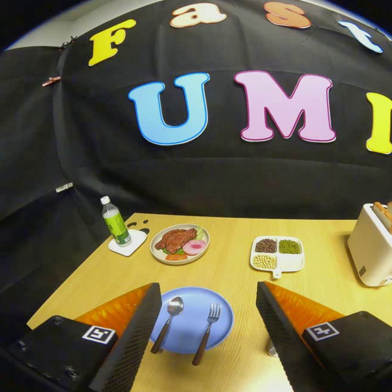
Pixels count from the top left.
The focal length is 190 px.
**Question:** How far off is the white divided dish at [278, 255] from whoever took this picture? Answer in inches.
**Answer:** Somewhere near 19.5 in.

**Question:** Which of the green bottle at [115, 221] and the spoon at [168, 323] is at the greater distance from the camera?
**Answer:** The green bottle is farther.

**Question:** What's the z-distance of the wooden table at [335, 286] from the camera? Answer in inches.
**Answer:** It's about 13.4 in away.

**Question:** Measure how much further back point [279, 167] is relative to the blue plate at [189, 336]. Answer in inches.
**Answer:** I'd say 15.0 in.

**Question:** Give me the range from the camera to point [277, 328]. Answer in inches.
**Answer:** Depth: 3.1 in.

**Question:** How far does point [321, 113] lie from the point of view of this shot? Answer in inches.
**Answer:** Looks like 20.9 in.

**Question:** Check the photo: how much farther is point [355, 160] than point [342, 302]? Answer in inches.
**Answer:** The gap is 10.6 in.

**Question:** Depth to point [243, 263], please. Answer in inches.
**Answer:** Looks like 20.2 in.

